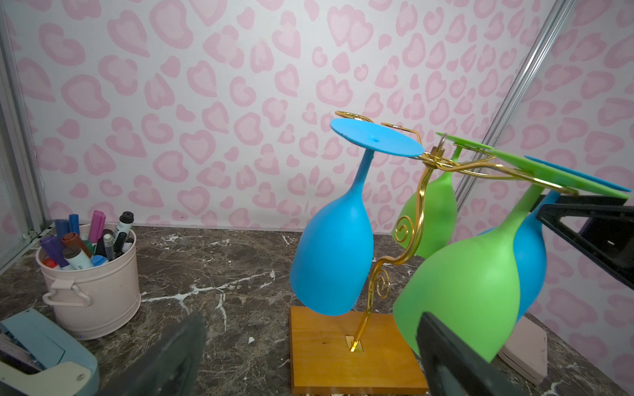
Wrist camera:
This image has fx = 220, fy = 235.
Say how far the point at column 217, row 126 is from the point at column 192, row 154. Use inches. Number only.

3.3

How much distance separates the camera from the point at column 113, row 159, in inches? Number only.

18.6

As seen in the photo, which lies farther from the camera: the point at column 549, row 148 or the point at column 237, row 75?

point at column 549, row 148

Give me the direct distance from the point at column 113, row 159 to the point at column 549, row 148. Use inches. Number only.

44.6

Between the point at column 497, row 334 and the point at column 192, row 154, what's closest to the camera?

point at column 497, row 334

